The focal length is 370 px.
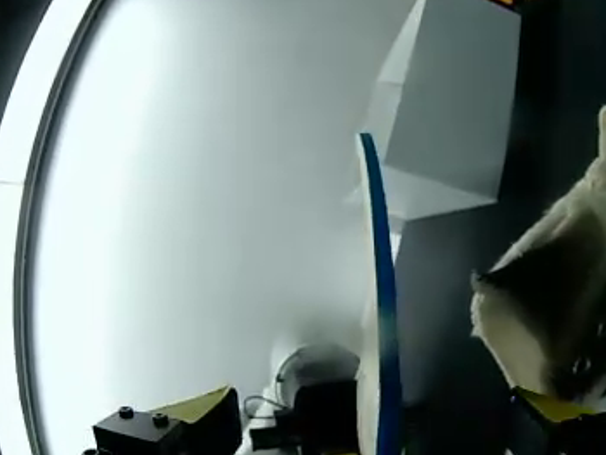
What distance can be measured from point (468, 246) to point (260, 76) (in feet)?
4.924

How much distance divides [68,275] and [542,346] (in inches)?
83.65

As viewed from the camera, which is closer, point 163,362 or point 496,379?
point 496,379

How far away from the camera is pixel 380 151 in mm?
696

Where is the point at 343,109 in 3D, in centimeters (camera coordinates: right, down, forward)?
(17.3, -55.3, 165.1)

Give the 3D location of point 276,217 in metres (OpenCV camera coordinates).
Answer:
(-0.123, -0.048, 1.665)

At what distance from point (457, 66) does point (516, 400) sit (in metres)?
0.406

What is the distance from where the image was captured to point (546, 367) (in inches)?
4.14

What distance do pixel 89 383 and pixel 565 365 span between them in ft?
7.341

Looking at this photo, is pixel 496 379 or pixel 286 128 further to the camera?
pixel 286 128

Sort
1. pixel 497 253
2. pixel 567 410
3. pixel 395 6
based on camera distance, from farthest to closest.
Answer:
pixel 395 6 → pixel 497 253 → pixel 567 410

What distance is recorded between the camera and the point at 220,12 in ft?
5.444

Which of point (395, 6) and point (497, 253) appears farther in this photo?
point (395, 6)

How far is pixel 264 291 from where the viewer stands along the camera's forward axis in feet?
5.478

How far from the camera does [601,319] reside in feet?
0.334

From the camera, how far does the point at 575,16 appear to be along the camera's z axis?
10.22 inches

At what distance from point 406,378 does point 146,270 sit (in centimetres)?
148.9

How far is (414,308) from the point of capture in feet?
1.876

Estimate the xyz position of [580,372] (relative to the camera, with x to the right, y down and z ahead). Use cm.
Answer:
(10.5, 5.5, 10.2)

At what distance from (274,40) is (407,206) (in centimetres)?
144.2

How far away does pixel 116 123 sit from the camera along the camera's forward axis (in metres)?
1.683

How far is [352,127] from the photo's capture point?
165.1 cm

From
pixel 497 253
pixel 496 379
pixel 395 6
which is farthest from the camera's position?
pixel 395 6
